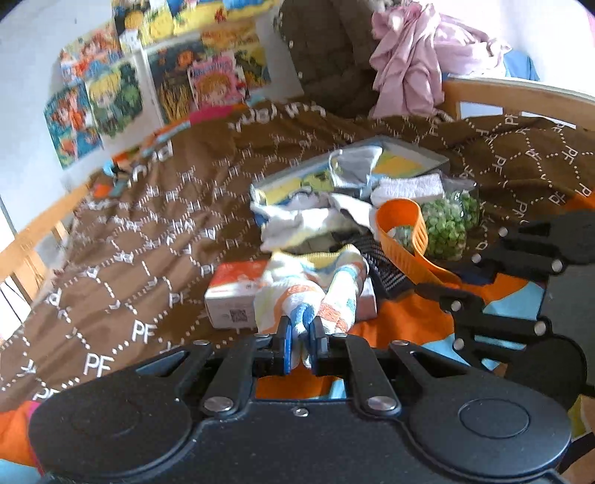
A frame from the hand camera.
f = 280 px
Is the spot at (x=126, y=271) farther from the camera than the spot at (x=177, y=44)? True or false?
False.
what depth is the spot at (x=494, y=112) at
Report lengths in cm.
46.8 centimetres.
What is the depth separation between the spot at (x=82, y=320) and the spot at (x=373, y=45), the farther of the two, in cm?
39.2 centimetres.
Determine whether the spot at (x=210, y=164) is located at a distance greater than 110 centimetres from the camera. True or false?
False.
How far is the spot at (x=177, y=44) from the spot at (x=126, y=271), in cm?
113.0 centimetres.
